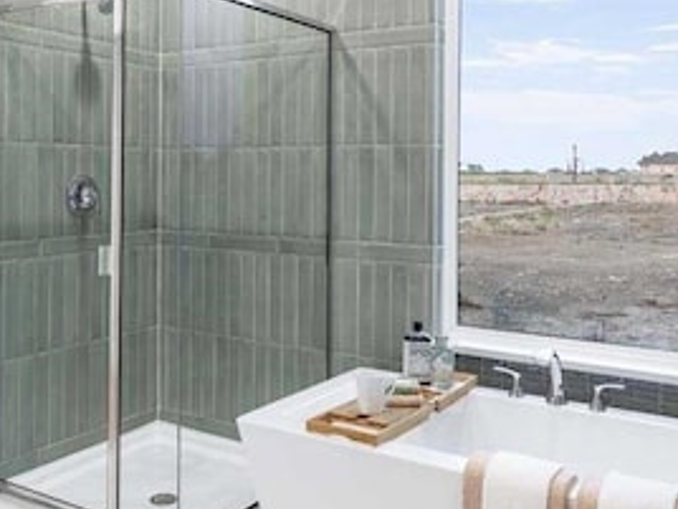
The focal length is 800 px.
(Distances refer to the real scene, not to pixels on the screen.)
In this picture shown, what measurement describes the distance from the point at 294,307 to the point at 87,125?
1074mm

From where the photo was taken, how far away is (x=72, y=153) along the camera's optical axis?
2750 mm

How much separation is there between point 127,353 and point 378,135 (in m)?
1.21

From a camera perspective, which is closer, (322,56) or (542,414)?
(542,414)

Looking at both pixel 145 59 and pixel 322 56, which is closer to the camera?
pixel 145 59

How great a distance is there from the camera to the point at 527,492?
6.18ft

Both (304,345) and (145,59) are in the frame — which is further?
(304,345)

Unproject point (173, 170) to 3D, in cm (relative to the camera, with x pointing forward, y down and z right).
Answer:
(265, -29, -56)

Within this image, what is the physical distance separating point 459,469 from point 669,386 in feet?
3.04

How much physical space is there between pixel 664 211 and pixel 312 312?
52.0 inches

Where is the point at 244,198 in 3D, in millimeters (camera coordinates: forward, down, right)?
(2955, -214, -361)

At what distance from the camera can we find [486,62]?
2.91 m

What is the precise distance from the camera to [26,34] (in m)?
2.76

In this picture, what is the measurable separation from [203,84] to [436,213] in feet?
3.16

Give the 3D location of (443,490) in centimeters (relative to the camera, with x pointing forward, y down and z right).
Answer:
(201, 55, 24)

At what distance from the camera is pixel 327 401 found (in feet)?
8.38

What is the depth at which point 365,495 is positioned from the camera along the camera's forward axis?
83.5 inches

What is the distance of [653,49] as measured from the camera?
8.63 feet

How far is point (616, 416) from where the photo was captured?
8.19 ft

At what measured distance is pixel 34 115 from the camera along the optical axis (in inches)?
110

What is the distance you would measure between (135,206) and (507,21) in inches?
58.0
